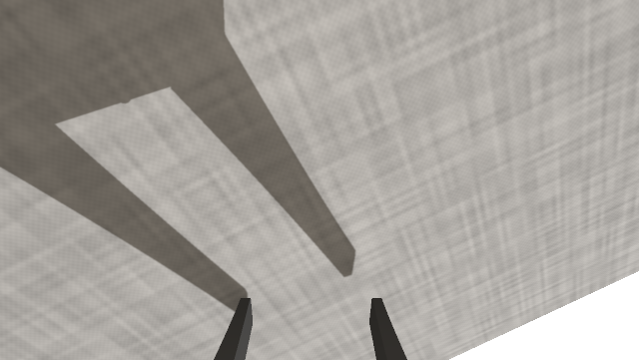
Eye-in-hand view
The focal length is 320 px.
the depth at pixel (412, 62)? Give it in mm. About 102 millimeters.
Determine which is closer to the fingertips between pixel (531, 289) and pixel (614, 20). Pixel (531, 289).
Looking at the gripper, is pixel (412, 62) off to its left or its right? Right.
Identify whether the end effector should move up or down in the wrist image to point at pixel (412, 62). Up.
